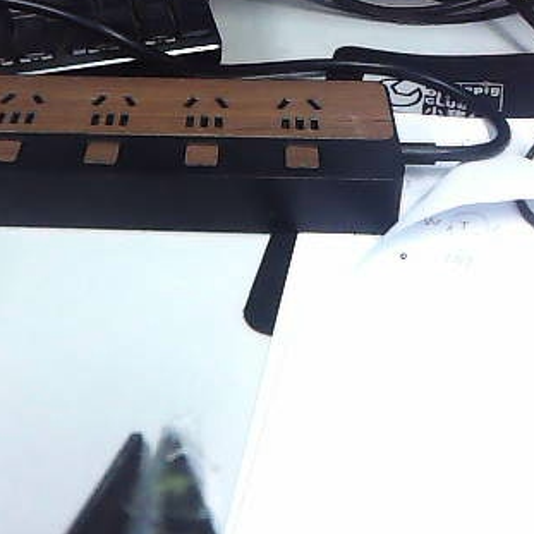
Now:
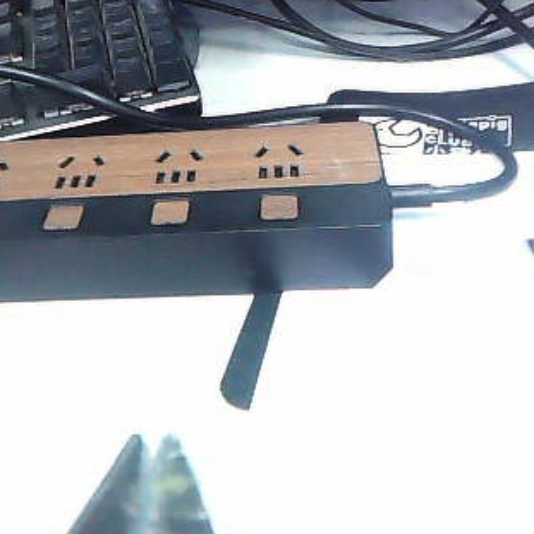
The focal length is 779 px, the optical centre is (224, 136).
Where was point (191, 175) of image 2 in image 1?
[218, 122]
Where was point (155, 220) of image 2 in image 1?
[187, 162]
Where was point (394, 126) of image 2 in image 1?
[396, 85]
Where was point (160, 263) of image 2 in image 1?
[189, 201]
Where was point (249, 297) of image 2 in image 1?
[268, 236]
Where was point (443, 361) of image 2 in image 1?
[441, 302]
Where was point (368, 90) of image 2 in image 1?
[371, 48]
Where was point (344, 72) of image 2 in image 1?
[348, 29]
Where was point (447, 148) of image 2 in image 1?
[444, 110]
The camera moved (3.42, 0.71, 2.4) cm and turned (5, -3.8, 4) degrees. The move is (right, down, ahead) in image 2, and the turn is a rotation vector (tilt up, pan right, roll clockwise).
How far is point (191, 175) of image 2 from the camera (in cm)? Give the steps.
In image 1: (218, 122)
Lens distortion: small
Corrected for the turn = (218, 122) rotated by (-5, 3.8, -4) degrees = (271, 189)
Parallax in x = 271 - 191 = 80 px
Pixels from centre = 271 - 224 = 47 px
Depth = (focal length · move right - pixels from centre · move ahead) / parallax = (779 · 3.42 - 47 · 2.4) / 80 = (2664.18 - 112.8) / 80 = 2551.38 / 80 = 31.9 cm
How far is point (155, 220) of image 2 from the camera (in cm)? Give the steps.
In image 1: (187, 162)
Lens distortion: small
Corrected for the turn = (187, 162) rotated by (-5, 3.8, -4) degrees = (243, 231)
Parallax in x = 243 - 155 = 88 px
Pixels from centre = 243 - 224 = 19 px
Depth = (focal length · move right - pixels from centre · move ahead) / parallax = (779 · 3.42 - 19 · 2.4) / 88 = (2664.18 - 45.6) / 88 = 2618.58 / 88 = 29.8 cm
